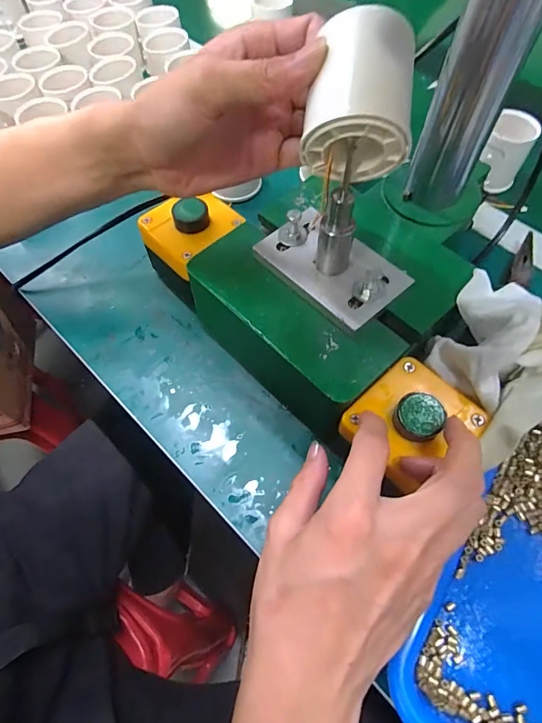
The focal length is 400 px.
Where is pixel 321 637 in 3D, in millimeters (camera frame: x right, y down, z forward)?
(22, 120, 162)

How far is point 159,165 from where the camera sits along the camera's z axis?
0.255 m

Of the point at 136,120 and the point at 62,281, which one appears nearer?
the point at 136,120

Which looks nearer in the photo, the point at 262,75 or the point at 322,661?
the point at 322,661

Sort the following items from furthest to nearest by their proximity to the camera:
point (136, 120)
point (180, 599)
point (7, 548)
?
point (180, 599), point (7, 548), point (136, 120)

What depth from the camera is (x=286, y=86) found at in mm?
209

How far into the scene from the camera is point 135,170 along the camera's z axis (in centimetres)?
26.8

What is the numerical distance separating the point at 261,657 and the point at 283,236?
0.260 metres

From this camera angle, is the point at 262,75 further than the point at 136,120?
No

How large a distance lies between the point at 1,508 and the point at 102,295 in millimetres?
296

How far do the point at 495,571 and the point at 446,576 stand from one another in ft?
0.110

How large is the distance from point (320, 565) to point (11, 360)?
0.582 meters

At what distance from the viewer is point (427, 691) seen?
207mm

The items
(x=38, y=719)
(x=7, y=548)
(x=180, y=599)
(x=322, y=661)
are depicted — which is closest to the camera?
(x=322, y=661)

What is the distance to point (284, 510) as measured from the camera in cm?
21.2

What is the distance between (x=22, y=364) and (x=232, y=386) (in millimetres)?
445

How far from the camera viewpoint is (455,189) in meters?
0.322

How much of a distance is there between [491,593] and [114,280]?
388mm

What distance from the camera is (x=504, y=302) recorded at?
0.266 meters

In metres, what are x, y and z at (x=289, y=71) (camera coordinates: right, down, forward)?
(0.008, -0.137, 0.205)

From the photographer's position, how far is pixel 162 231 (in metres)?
0.329

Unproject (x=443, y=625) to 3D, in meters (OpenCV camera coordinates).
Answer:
(0.104, 0.160, 0.229)

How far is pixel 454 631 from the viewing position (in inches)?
8.97
